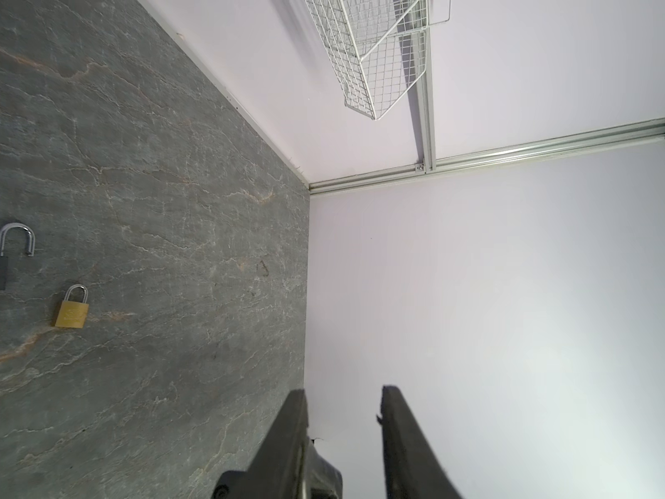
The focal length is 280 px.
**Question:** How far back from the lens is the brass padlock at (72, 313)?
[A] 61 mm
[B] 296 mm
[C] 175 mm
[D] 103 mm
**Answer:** [B] 296 mm

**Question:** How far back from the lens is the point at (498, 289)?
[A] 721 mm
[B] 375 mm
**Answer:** [A] 721 mm

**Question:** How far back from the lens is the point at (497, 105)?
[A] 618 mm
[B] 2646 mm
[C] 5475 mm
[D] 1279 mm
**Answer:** [A] 618 mm

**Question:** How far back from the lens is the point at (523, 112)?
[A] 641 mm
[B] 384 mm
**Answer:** [A] 641 mm

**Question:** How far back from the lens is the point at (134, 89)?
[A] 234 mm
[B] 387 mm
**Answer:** [B] 387 mm

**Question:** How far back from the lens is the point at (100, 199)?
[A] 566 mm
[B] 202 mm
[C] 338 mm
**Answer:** [C] 338 mm

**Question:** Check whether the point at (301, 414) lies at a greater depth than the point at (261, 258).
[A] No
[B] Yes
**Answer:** [A] No

